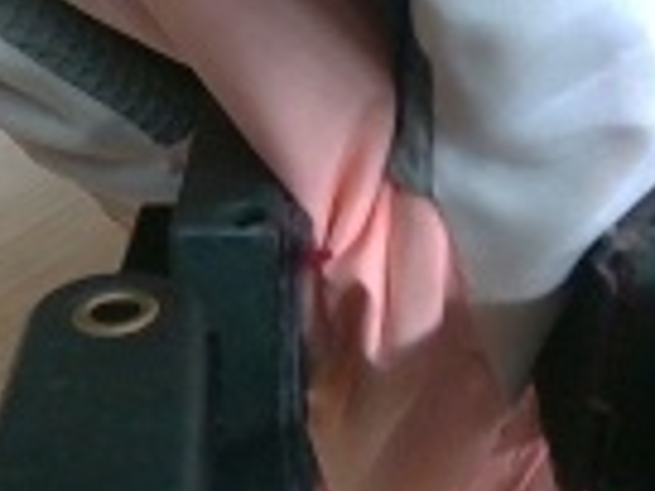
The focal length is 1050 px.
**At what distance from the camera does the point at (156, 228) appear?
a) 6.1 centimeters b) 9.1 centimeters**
b

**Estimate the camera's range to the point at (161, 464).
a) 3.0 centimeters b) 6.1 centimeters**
b

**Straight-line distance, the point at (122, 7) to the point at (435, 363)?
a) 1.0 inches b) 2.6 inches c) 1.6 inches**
c

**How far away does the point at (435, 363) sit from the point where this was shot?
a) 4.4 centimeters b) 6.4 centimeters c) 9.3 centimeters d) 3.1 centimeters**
c

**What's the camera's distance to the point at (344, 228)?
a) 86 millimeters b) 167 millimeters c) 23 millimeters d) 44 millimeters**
a

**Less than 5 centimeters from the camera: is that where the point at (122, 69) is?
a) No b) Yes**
a

